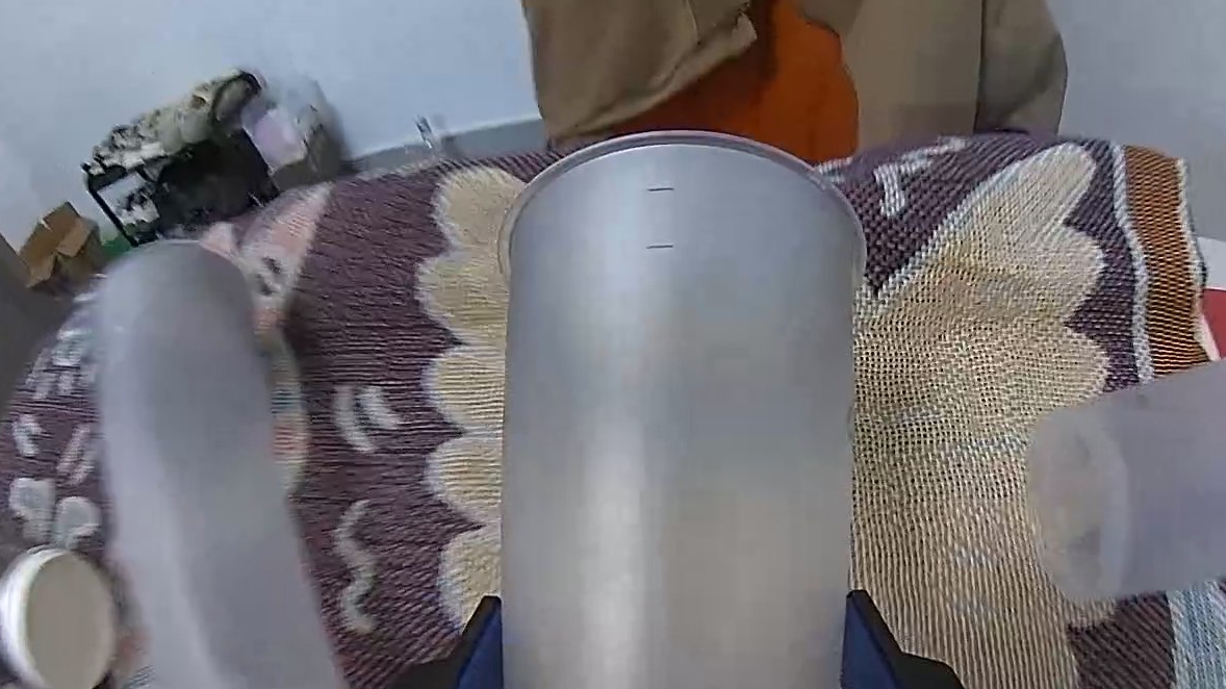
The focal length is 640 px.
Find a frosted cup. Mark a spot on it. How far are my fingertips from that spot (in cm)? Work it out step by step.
Where the fingertips would meet: at (676, 613), depth ~ 12.9 cm
Frosted cup: at (680, 271), depth ~ 10.4 cm
Ahead = object depth - fingertip depth = 10.4 - 12.9 = -2.5 cm
Right of the fingertips ~ 0.0 cm
Down from the fingertips ~ -6.4 cm
Total distance = sqrt(ahead**2 + right**2 + down**2) = sqrt((-2.5)**2 + 0.0**2 + (-6.4)**2) = 6.9 cm
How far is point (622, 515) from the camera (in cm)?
9.8
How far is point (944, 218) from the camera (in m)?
0.195
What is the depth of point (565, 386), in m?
0.106
